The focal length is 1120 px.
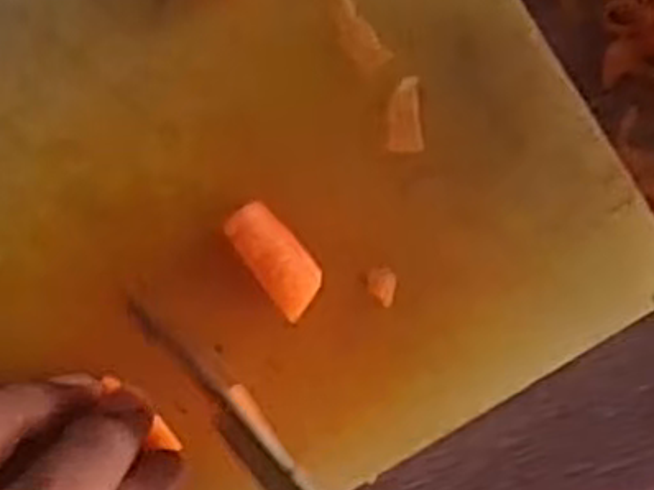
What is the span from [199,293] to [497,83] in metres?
0.078

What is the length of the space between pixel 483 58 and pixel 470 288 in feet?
0.162

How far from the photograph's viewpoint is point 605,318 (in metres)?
0.243

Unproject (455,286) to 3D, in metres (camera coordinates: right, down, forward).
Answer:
(0.027, 0.009, 0.239)

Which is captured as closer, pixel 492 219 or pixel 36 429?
pixel 36 429

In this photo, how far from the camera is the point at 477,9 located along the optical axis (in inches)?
9.75

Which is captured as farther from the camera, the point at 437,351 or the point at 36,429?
the point at 437,351

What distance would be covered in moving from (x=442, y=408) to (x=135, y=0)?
0.107m

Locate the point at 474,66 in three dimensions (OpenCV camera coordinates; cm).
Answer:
(3.1, -3.8, 24.6)

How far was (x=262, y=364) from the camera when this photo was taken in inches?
9.14

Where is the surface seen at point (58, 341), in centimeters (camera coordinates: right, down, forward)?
(-5.6, 2.0, 22.9)

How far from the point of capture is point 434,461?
24.3 cm

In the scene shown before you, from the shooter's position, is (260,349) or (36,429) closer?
(36,429)

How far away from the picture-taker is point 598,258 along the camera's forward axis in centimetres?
24.4

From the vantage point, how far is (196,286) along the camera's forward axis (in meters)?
0.234

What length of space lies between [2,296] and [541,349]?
0.113 meters

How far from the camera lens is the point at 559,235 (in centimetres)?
24.3

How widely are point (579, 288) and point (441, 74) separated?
5.4cm

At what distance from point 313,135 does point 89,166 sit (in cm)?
4.7

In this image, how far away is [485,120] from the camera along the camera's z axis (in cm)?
24.4

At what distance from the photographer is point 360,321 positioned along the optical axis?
0.774ft
